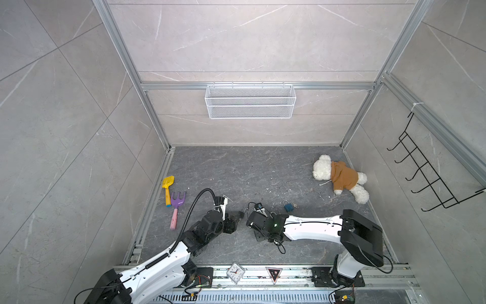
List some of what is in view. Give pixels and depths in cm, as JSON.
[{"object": "blue padlock", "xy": [289, 207], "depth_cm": 94.4}, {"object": "yellow toy shovel", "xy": [168, 181], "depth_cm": 103.3}, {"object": "small white clock", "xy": [236, 272], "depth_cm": 74.6}, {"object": "red triangle warning sign", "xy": [274, 272], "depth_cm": 75.3}, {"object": "white teddy bear brown hoodie", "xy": [342, 177], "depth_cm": 97.8}, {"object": "purple pink toy rake", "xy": [179, 202], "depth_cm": 95.7}]
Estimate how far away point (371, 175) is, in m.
1.021
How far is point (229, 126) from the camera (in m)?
1.161
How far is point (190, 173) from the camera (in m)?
1.095
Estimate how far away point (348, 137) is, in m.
1.217
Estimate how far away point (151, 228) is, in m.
0.889
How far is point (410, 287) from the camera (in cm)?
72.7
